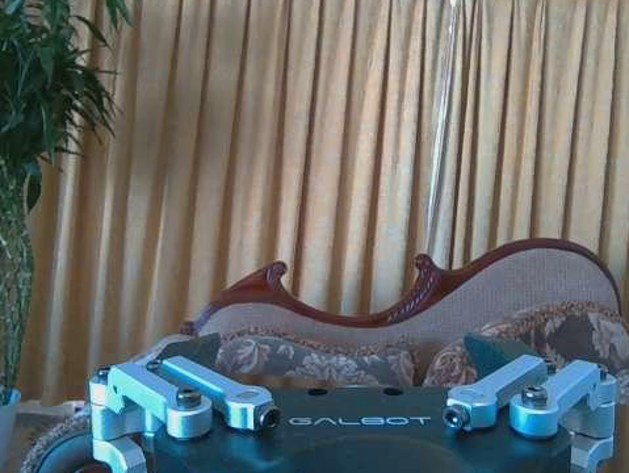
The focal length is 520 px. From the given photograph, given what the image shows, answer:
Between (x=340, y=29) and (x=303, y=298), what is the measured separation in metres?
1.324

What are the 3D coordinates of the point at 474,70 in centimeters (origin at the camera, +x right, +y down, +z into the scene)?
(80.0, -83.0, 255.2)

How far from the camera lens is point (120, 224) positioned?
247.0 centimetres

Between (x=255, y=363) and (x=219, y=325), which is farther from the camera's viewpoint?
(x=219, y=325)

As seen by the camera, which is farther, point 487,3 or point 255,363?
point 487,3

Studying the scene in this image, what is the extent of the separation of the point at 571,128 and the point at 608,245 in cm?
62.3

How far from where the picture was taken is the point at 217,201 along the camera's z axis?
2.508m

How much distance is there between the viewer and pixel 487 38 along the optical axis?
8.394 feet

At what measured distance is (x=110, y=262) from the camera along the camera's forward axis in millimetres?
2459

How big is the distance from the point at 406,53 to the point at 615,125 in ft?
3.723

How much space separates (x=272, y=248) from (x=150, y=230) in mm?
596

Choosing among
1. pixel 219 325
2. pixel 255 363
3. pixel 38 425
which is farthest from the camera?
pixel 38 425

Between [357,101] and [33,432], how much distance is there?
2.138 meters

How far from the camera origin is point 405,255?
2513mm

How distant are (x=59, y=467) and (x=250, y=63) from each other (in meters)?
1.946

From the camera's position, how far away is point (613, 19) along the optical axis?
2587mm

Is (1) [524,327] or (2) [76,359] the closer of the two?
(1) [524,327]

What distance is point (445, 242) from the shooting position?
254.2 centimetres

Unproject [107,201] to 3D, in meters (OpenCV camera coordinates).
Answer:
(-0.985, -0.166, 2.454)

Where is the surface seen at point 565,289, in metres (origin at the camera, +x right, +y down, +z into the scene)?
(0.944, 0.200, 1.940)

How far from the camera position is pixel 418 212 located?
2.532 m

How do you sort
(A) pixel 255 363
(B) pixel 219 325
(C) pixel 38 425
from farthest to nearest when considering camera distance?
1. (C) pixel 38 425
2. (B) pixel 219 325
3. (A) pixel 255 363

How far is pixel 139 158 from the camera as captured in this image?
2474mm
